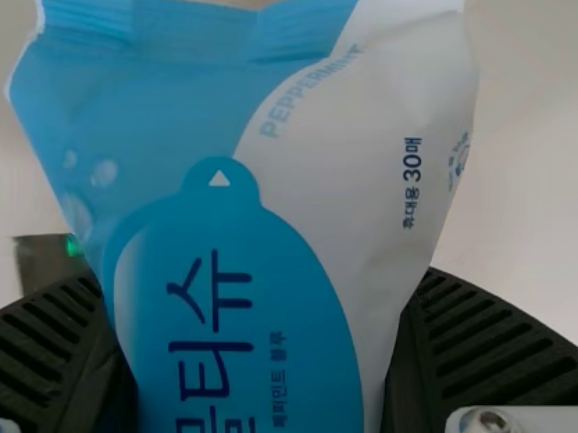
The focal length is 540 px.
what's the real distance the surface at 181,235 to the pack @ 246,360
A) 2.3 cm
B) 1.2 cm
A
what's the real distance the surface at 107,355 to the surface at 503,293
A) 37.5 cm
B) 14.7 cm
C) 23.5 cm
B
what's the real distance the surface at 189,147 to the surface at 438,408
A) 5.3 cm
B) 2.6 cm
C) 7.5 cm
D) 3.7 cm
A
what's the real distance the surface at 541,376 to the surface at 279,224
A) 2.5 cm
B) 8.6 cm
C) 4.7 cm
C
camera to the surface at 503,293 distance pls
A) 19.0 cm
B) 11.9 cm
A
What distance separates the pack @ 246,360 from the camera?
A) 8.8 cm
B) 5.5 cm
A
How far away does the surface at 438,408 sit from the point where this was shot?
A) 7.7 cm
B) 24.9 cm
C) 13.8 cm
A
